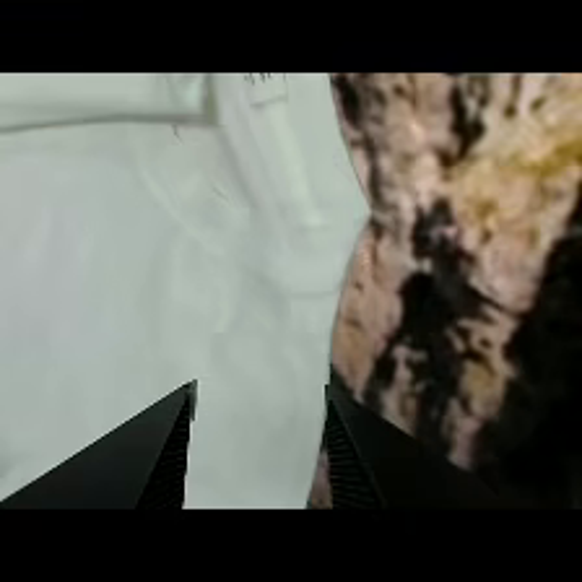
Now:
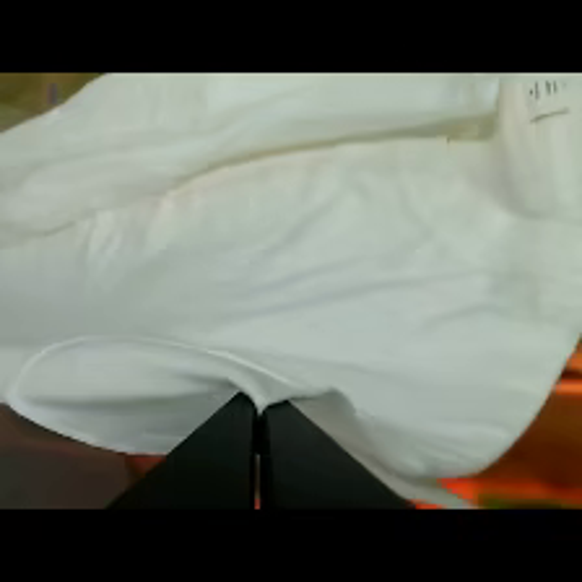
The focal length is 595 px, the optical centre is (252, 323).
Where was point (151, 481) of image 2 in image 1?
on the gripper
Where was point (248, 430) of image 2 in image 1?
on the gripper
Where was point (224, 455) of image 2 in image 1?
on the gripper
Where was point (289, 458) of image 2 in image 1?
on the gripper
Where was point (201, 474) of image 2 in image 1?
on the gripper
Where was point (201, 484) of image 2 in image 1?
on the gripper
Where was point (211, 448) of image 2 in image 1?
on the gripper
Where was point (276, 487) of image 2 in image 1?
on the gripper
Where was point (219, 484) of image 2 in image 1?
on the gripper
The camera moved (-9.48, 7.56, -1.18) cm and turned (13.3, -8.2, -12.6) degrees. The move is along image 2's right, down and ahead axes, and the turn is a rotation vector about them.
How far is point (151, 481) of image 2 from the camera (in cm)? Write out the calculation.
Same point in image 1: it moves with the camera, so can't triangulate
Depth by eye ≈ 13.2 cm
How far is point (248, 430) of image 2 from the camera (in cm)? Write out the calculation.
Same point in image 1: it moves with the camera, so can't triangulate
Depth by eye ≈ 16.7 cm
